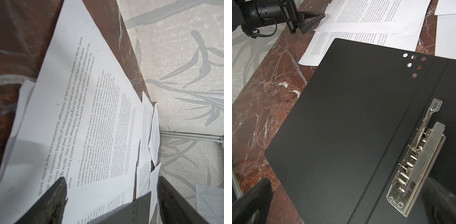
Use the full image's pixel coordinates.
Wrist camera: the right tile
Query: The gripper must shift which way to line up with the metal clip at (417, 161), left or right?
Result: Right, I think.
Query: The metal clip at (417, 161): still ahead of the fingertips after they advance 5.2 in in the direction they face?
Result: no
